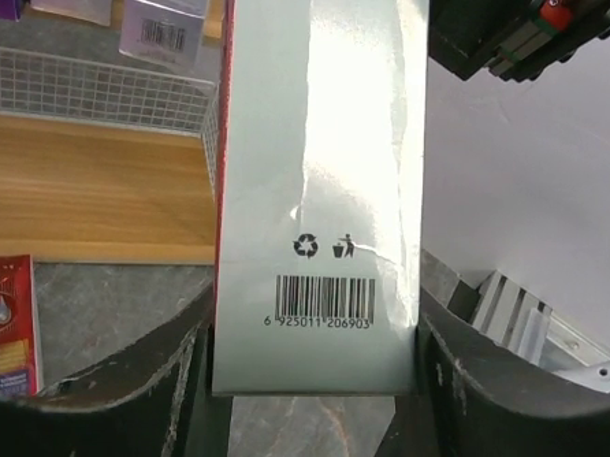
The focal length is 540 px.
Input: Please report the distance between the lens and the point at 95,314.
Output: 47.3cm
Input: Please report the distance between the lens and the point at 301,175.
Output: 11.2cm
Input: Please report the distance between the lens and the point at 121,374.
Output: 9.0cm
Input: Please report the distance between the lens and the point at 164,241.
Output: 53.4cm
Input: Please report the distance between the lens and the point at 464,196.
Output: 66.9cm
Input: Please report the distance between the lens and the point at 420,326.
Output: 11.2cm
